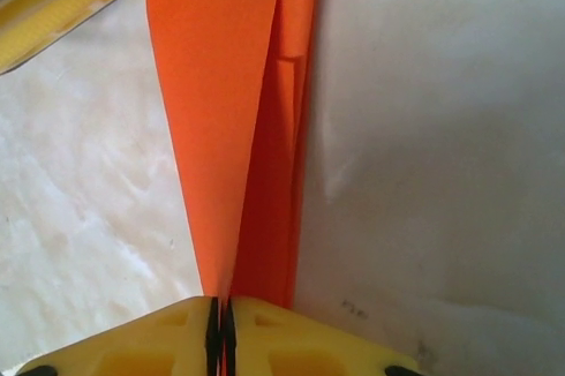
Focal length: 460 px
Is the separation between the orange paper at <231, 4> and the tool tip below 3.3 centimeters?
no

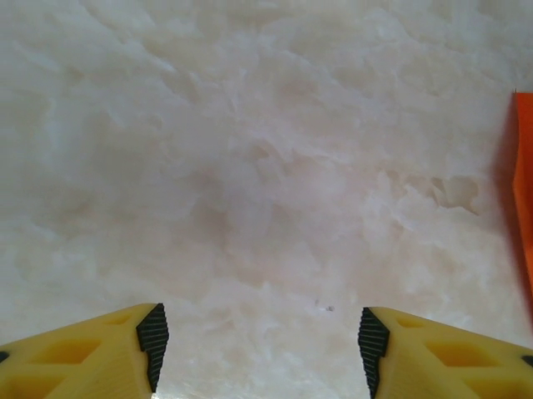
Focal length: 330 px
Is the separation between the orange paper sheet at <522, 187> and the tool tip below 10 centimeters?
no

